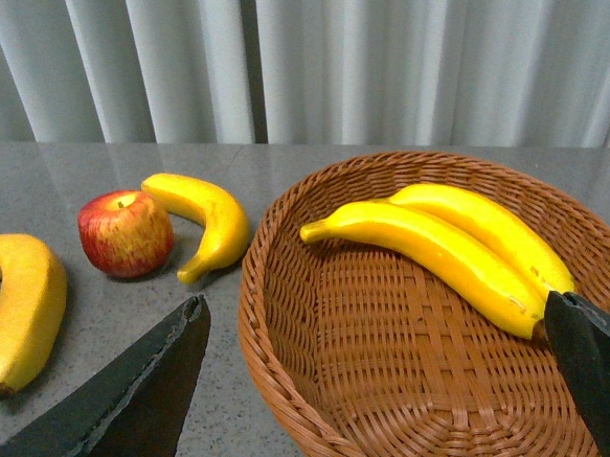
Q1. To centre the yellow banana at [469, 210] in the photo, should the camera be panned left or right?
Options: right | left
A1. right

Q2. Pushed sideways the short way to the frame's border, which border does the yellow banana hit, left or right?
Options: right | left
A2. right

